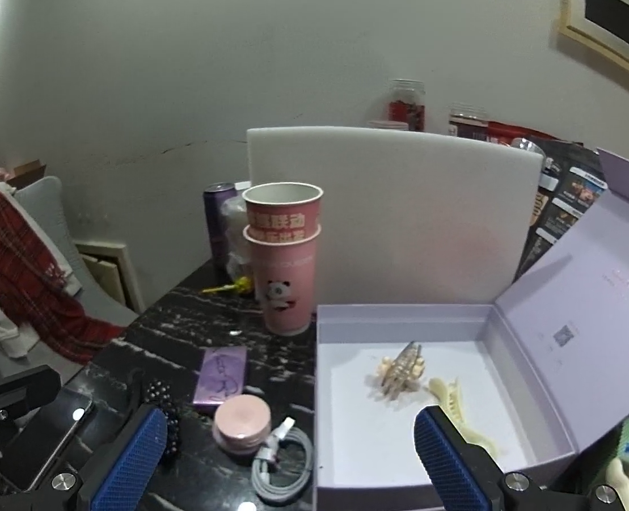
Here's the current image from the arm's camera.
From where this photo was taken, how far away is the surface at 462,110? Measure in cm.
about 44.0 cm
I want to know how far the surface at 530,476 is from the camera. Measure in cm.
about 20.3 cm
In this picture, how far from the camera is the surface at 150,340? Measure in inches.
about 16.7 in
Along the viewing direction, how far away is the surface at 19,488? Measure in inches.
about 7.5 in
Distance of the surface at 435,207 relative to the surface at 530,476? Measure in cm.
about 28.5 cm
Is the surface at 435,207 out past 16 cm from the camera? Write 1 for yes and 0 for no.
1
